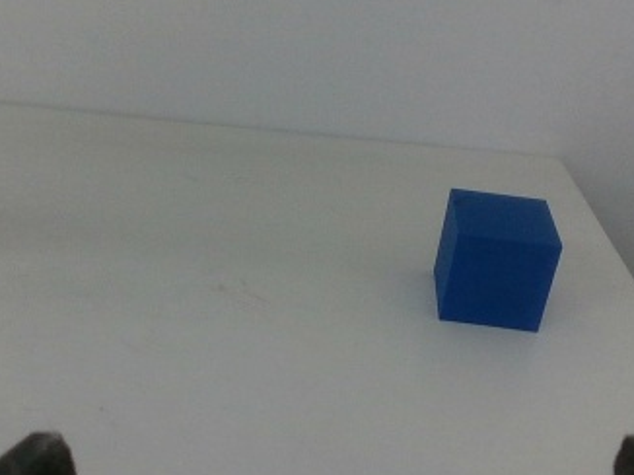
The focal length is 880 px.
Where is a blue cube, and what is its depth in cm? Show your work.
Position in the image: (493, 257)
Endpoints: (489, 326), (505, 195)
Span in pixels = sqrt((505 - 489)^2 + (326 - 195)^2) = 132 px
True span: about 7.0 cm
Depth = focal length * true span / span in pixels = 880 * 7.0 / 132 = 46.7 cm
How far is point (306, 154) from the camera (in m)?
0.621
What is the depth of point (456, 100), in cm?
65.0
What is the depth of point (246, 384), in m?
0.390
